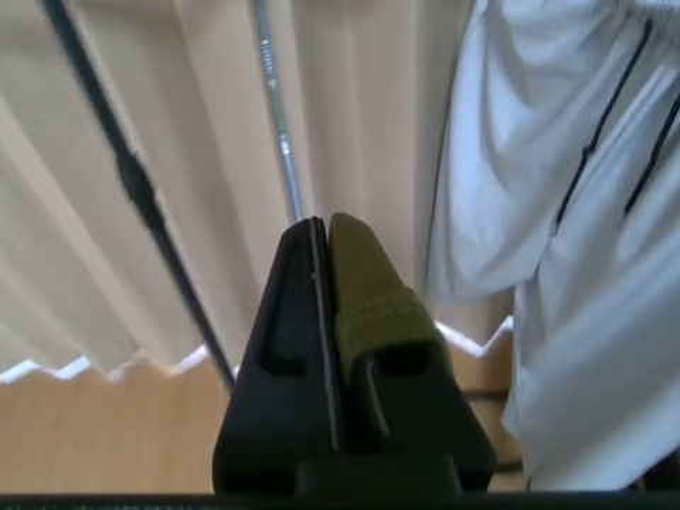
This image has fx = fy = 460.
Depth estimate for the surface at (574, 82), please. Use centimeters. approximately 50 cm
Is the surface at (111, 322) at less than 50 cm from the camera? no
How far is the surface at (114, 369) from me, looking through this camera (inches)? approximately 49 in
